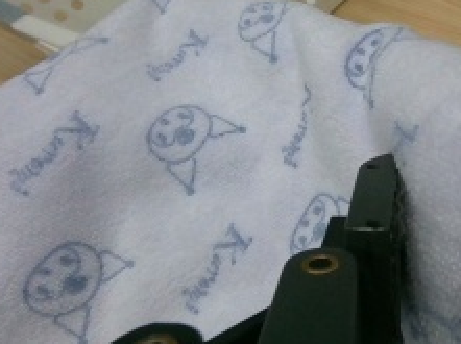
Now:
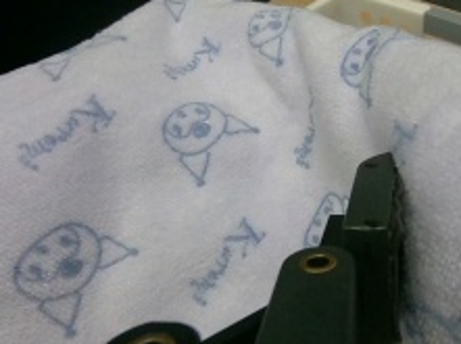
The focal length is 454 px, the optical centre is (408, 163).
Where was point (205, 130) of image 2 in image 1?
moved
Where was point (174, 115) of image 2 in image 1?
moved
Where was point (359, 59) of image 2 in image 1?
moved
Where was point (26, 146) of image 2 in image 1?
moved
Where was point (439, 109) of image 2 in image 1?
moved
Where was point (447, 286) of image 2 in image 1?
moved
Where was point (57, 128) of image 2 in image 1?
moved
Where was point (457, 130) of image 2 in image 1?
moved
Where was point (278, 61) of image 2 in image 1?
moved
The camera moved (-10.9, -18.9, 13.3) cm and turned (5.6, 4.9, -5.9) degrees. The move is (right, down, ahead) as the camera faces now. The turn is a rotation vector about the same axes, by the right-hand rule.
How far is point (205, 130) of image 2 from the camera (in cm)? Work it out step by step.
In image 1: it moved, so can't triangulate
Estimated depth ≈ 13.2 cm
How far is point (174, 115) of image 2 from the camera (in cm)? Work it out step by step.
In image 1: it moved, so can't triangulate
Estimated depth ≈ 13.4 cm
